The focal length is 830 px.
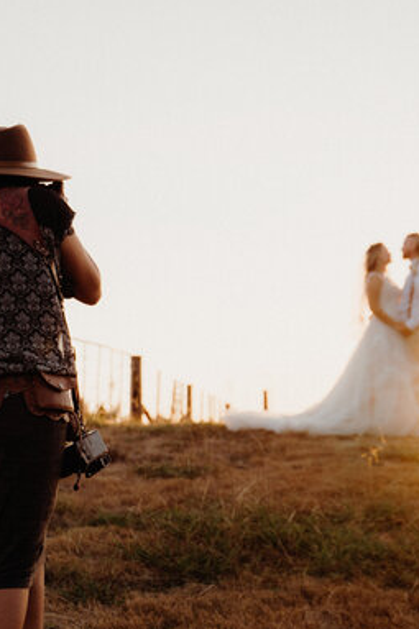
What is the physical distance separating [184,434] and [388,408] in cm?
243

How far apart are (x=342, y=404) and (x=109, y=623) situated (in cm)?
682

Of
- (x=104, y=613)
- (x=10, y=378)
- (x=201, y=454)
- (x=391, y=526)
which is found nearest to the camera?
(x=10, y=378)

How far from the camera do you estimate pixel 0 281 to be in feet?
7.97

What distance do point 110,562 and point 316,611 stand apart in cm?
123

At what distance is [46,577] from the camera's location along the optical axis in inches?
168

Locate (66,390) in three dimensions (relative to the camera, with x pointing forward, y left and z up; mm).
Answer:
(2508, 438, -232)

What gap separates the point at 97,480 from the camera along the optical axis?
6.74m

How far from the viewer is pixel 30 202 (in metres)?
2.45

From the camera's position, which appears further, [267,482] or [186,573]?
[267,482]

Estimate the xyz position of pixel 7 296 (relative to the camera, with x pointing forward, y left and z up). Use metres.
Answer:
(2.43, 0.60, 0.05)

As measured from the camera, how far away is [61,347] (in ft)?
8.28

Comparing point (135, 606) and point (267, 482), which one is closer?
point (135, 606)

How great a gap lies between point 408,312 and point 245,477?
13.0 ft

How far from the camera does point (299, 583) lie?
4.20 meters

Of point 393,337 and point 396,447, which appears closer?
point 396,447

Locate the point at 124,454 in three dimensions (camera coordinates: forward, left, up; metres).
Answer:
(8.07, 0.84, -1.38)

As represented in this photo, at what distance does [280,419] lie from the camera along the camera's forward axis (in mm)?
10198

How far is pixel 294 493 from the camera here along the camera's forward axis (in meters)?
6.02

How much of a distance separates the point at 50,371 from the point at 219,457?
219 inches

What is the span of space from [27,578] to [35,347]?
701mm

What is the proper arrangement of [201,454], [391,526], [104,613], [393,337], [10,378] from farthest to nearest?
[393,337] > [201,454] > [391,526] > [104,613] > [10,378]

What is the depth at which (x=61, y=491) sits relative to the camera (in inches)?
242
